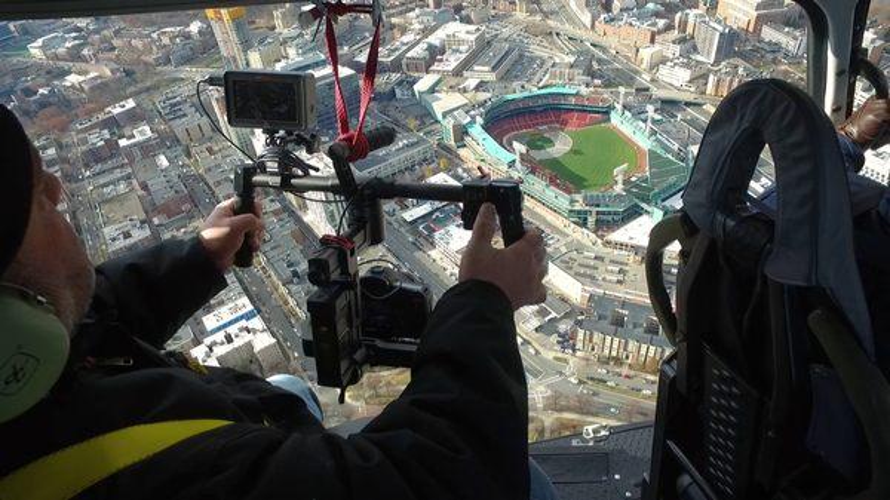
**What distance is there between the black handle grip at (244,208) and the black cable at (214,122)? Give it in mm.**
271 mm

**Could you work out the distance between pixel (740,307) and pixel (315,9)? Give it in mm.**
700 mm

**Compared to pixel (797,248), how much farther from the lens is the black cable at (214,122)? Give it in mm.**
477 mm

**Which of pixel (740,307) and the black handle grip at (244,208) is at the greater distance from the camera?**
The black handle grip at (244,208)

